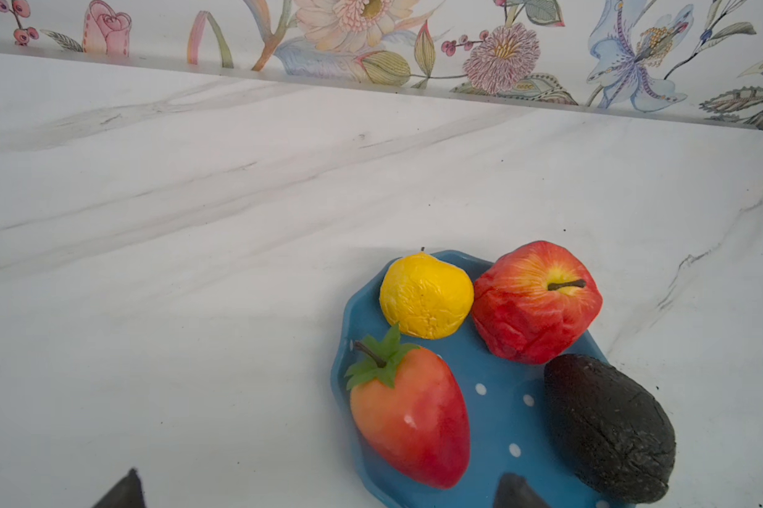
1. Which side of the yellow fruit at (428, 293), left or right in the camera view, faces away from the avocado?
left
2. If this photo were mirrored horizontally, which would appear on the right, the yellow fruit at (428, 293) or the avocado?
the yellow fruit
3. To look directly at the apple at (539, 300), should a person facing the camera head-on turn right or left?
left
